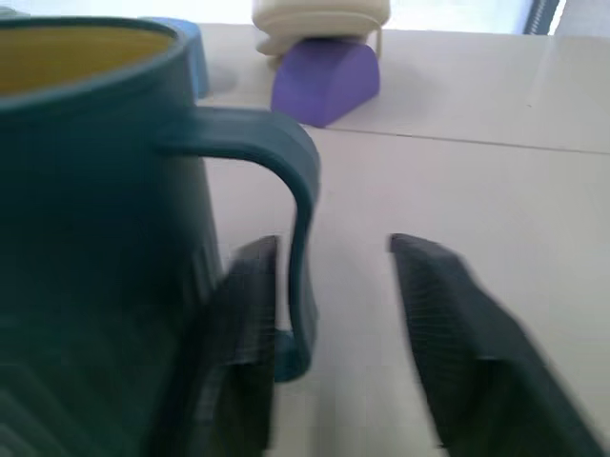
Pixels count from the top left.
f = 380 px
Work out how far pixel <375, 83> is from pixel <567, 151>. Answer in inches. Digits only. 6.1
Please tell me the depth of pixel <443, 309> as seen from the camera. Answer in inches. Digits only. 2.7
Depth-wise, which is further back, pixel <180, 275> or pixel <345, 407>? pixel <345, 407>
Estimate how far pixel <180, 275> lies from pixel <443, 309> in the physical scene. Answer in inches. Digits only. 2.0
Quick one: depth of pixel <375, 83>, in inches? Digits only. 12.8
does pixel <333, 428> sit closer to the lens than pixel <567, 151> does Yes.
